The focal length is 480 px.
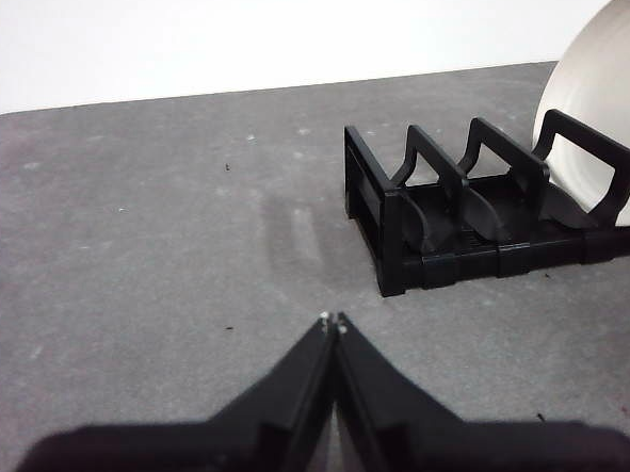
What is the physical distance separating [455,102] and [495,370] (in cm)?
48.3

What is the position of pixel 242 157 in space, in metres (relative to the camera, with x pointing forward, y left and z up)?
(0.541, 0.080, 0.088)

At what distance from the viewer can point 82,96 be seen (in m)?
0.741

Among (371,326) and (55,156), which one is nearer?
(371,326)

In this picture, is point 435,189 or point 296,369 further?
point 435,189

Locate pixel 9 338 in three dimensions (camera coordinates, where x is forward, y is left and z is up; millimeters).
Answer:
(313, 192, -64)

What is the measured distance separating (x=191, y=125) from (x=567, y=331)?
1.680ft

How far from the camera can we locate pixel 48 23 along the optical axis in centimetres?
68.3

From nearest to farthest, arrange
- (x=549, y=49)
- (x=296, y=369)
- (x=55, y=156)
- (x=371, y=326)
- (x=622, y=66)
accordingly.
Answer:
1. (x=296, y=369)
2. (x=371, y=326)
3. (x=622, y=66)
4. (x=55, y=156)
5. (x=549, y=49)

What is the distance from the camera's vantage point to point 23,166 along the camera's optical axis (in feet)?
1.797

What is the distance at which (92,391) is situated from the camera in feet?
0.895

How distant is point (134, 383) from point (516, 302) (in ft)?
0.782

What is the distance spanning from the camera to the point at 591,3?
2.591 feet

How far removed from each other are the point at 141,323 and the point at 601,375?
27.4 centimetres

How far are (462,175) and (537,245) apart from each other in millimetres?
82

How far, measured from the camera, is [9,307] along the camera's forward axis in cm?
33.9

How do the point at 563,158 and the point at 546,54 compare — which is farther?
the point at 546,54

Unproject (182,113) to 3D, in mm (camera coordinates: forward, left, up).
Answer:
(680, 183, 170)

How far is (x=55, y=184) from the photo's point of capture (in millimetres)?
502

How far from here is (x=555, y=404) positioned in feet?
0.808

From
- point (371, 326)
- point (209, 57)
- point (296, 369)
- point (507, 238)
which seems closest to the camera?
point (296, 369)

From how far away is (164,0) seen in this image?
0.690 metres

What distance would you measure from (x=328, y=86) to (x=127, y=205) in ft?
1.369
